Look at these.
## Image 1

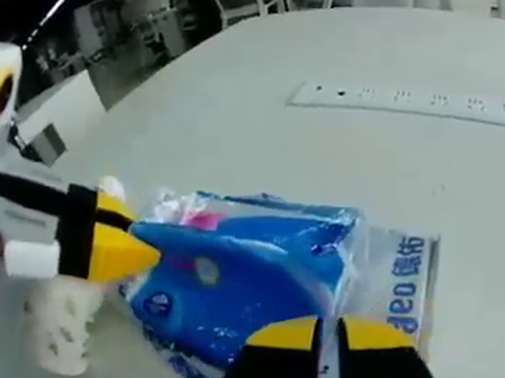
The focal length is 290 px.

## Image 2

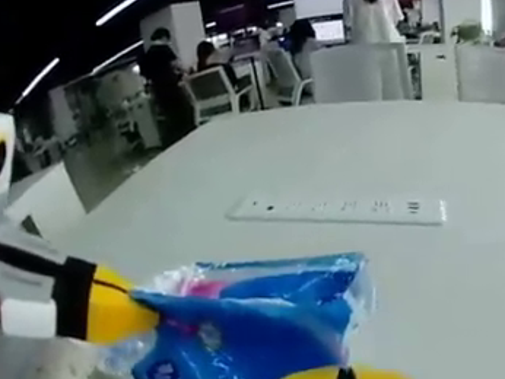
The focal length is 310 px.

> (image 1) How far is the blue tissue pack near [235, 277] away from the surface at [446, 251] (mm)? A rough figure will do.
129
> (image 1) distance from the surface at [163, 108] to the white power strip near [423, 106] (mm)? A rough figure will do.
385
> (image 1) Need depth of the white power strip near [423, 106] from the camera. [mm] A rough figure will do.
261
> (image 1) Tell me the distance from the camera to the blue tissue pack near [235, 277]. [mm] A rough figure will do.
156
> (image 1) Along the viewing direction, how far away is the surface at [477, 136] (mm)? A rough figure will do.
205
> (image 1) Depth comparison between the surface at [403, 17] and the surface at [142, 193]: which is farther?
surface at [403, 17]
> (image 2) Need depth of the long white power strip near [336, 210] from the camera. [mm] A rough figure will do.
390
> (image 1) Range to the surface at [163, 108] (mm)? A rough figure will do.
457
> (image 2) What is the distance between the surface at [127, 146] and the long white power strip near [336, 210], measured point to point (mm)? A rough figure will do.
4664
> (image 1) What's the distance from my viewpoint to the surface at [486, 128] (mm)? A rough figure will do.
209
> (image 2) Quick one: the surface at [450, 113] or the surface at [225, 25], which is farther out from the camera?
surface at [225, 25]
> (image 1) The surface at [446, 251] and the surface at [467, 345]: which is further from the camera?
surface at [446, 251]
